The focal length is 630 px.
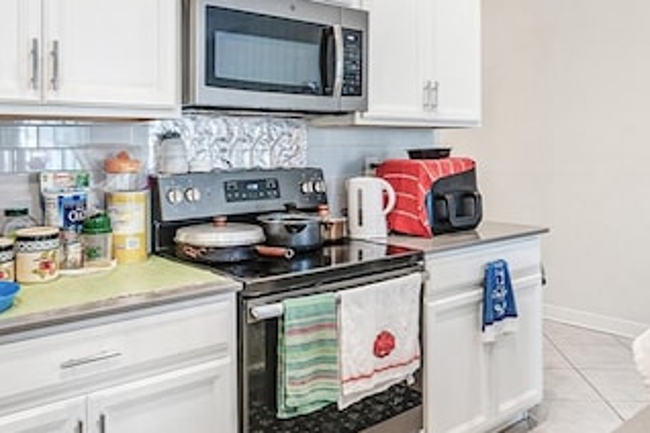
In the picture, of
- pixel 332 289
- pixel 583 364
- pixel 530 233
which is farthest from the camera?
pixel 583 364

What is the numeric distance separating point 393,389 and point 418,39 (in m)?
1.44

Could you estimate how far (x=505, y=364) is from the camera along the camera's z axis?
2664 millimetres

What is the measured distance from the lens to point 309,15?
2.21 metres

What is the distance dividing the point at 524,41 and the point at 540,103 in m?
0.47

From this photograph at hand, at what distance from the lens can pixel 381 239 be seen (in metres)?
2.47

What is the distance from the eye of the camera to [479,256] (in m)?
2.48

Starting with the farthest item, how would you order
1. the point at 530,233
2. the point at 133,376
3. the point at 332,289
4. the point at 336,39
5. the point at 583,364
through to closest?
the point at 583,364, the point at 530,233, the point at 336,39, the point at 332,289, the point at 133,376

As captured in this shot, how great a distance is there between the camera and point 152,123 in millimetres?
2184

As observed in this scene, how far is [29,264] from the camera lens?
1745mm

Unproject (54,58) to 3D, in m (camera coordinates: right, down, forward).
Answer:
(-0.74, -0.43, 1.66)

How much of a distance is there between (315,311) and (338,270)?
15cm

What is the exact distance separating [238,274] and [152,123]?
2.33ft

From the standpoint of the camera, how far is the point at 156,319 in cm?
162

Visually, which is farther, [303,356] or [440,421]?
[440,421]

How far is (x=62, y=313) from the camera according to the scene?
4.80ft

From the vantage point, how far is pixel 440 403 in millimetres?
2386

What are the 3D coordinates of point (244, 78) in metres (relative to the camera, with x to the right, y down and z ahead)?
(-0.27, -0.46, 2.05)

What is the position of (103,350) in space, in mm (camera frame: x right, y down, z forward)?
(-526, 310, 1537)

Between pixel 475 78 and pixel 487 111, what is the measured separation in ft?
5.85

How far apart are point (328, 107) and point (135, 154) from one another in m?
0.71

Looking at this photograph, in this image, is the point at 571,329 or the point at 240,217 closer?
the point at 240,217

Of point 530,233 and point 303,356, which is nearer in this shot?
point 303,356
